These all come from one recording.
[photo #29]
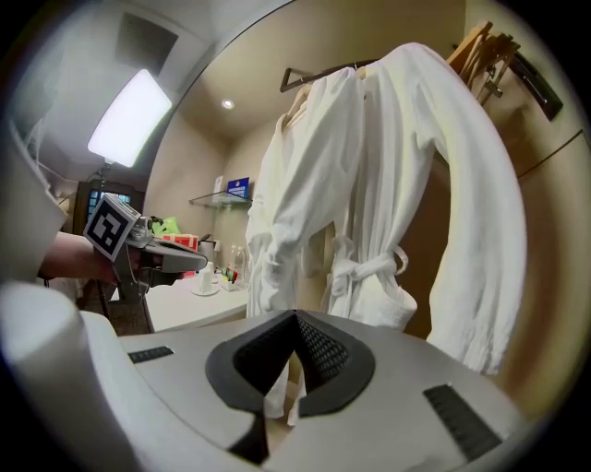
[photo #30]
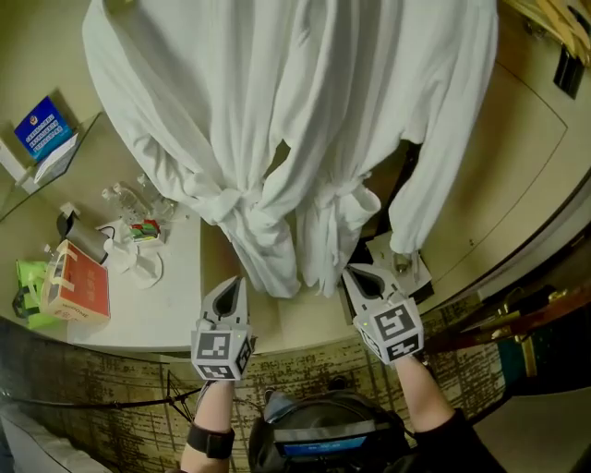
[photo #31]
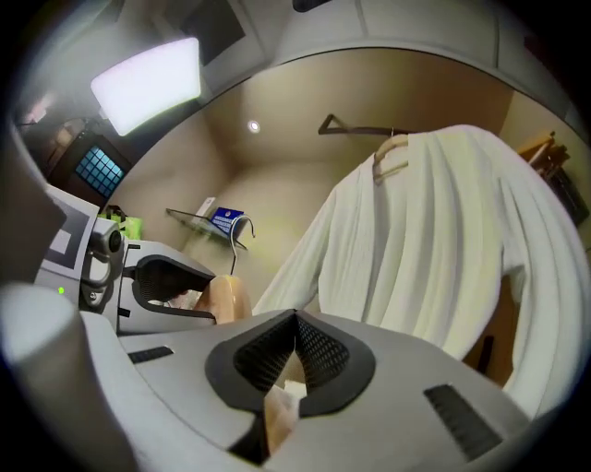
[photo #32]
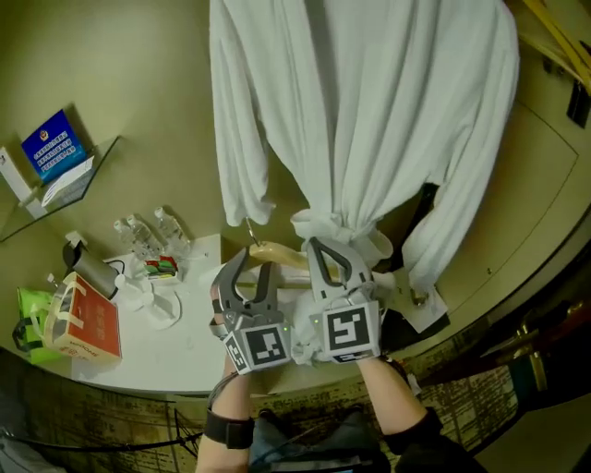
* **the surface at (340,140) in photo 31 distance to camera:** 0.661 m
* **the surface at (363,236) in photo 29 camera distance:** 0.226 m
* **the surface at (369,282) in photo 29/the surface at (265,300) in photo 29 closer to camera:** the surface at (369,282) in photo 29
